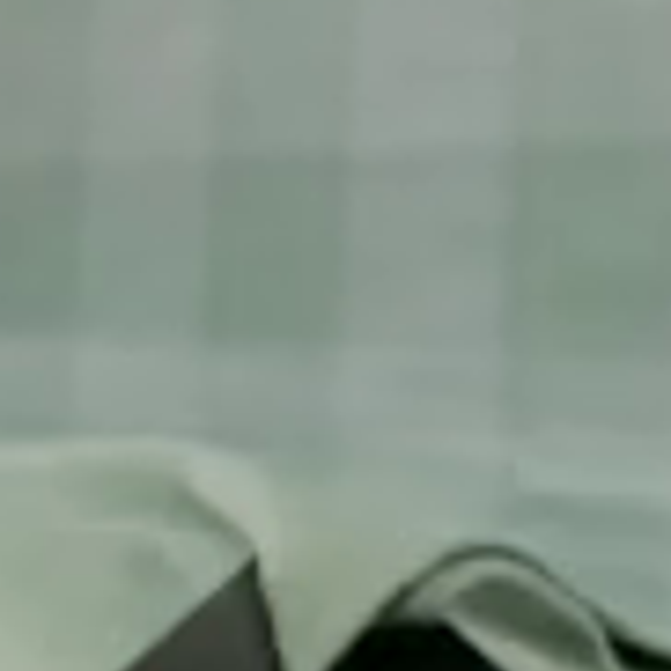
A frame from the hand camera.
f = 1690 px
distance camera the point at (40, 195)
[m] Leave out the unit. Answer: 0.415
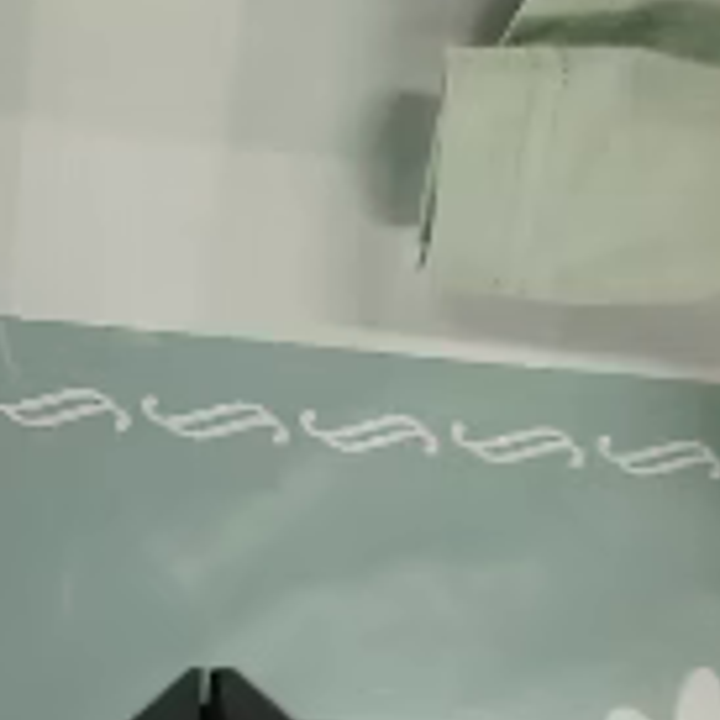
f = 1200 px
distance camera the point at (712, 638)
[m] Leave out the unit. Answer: 0.329
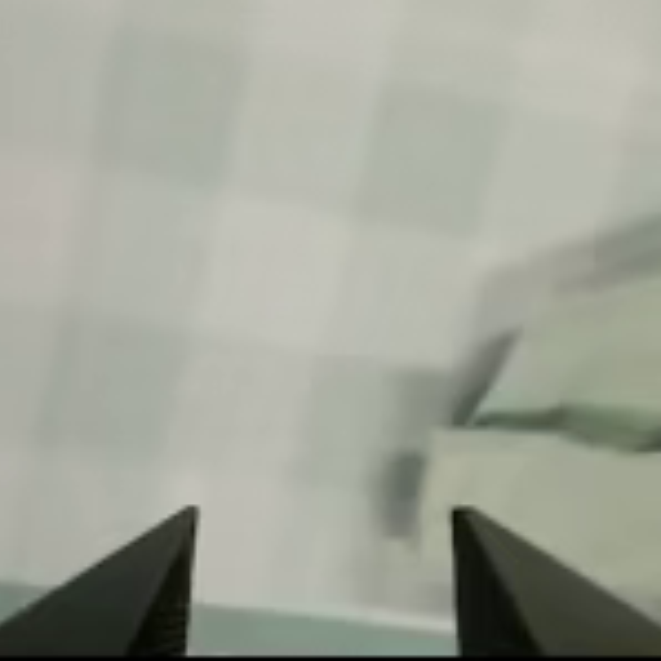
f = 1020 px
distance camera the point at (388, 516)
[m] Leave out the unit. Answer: 0.331
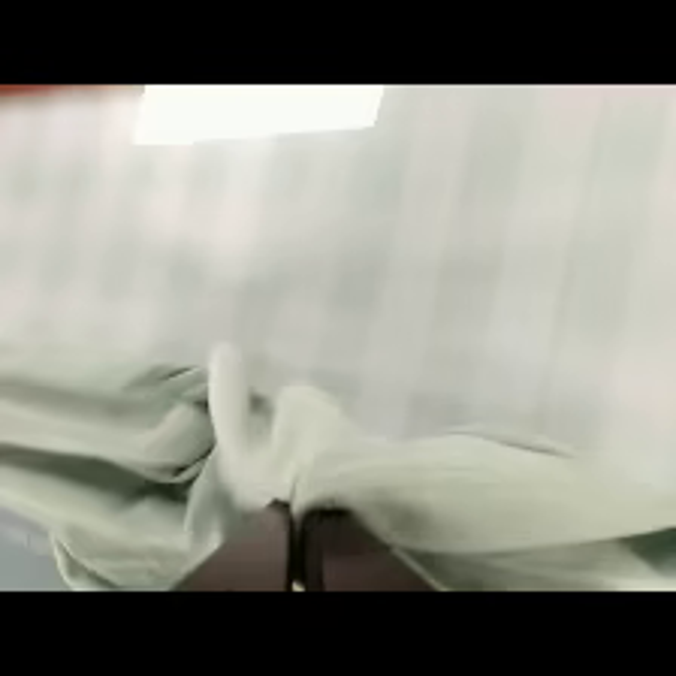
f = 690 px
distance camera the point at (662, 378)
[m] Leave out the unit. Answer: 0.371
